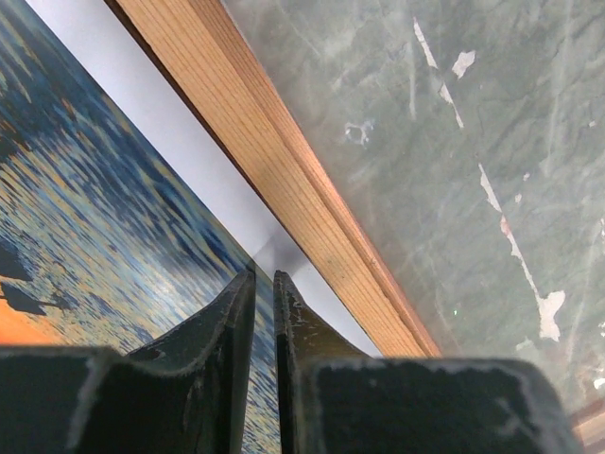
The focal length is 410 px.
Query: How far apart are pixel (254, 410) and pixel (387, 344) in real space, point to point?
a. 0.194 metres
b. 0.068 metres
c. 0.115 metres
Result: b
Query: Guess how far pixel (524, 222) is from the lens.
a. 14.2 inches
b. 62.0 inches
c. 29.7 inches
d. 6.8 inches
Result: d
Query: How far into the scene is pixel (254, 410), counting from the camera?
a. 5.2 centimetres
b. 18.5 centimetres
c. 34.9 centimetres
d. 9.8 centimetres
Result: b
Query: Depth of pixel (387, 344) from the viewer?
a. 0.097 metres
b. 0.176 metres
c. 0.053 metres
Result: b
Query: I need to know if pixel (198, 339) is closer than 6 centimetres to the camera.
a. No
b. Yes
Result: a
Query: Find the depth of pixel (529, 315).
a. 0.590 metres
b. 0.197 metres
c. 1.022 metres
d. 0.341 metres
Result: b
